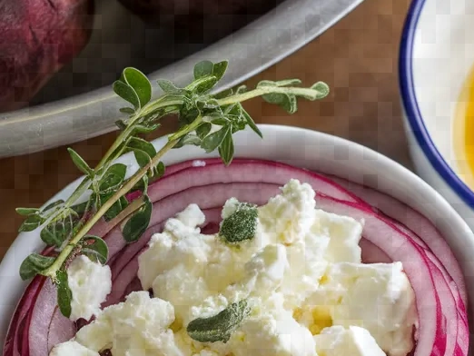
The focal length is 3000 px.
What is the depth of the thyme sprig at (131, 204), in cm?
60.1
